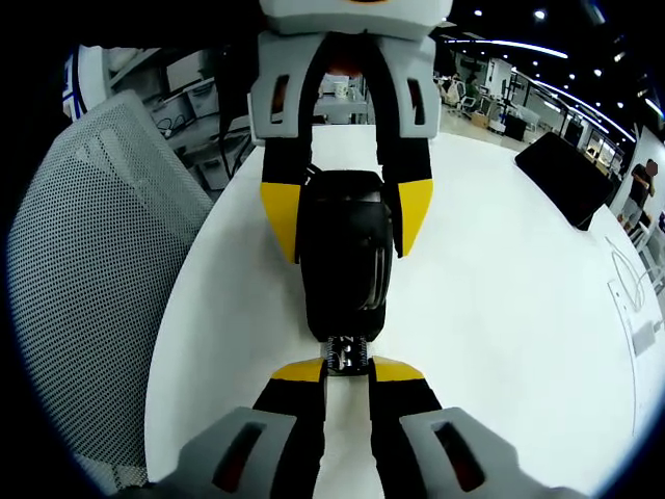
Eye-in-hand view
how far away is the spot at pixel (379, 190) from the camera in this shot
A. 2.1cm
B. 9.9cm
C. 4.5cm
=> B
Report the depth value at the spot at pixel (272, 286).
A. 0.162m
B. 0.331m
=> A
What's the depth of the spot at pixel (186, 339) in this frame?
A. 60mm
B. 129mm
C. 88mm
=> B
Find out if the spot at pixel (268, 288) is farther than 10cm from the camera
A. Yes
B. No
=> A
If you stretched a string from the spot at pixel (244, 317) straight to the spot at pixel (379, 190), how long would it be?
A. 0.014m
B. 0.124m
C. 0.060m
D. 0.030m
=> B
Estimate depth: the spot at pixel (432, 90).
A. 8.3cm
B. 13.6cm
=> A
